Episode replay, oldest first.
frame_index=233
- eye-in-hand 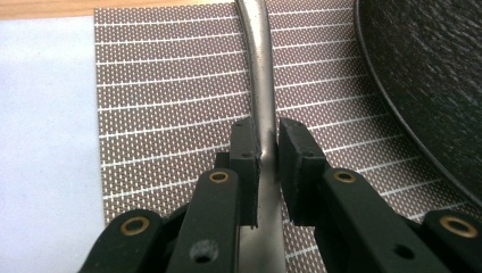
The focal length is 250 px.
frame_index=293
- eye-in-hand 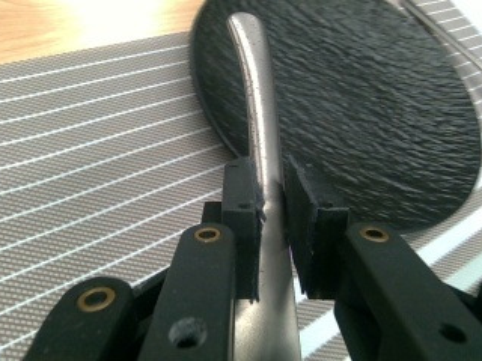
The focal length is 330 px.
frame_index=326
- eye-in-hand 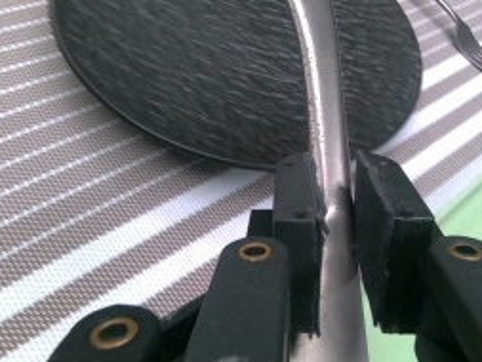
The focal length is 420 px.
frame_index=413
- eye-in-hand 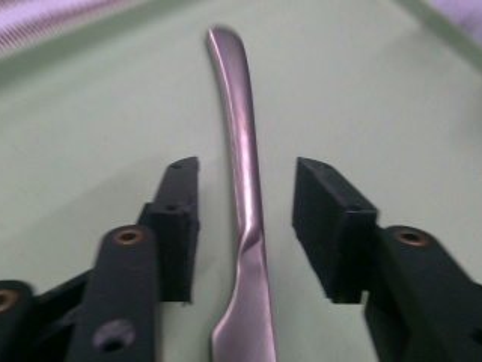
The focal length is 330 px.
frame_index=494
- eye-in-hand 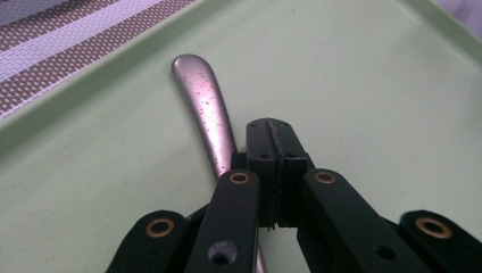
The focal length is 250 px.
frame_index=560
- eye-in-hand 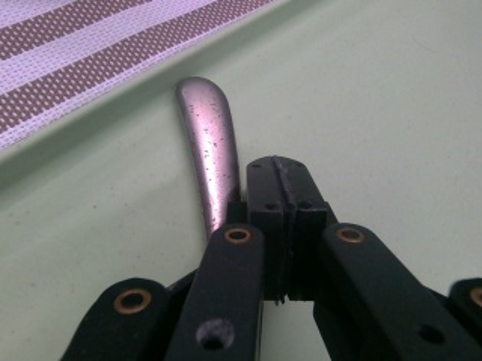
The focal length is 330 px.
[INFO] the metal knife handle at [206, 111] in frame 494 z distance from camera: 110 mm
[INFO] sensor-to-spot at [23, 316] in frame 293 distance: 132 mm
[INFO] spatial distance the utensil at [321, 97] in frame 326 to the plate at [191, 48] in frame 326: 136 mm
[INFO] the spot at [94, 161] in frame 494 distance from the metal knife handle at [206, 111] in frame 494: 48 mm
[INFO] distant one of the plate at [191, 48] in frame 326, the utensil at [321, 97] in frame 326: The plate
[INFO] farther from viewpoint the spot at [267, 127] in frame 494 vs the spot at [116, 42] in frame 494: The spot at [116, 42] in frame 494
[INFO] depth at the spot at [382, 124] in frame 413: 185 mm
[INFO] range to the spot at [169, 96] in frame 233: 118 mm
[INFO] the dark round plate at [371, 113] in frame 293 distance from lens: 228 mm
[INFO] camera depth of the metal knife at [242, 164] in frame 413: 137 mm
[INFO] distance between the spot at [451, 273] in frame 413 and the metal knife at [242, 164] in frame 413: 86 mm
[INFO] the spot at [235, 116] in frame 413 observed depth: 147 mm
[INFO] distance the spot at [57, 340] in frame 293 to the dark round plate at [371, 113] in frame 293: 227 mm
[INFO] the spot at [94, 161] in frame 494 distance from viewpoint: 93 mm
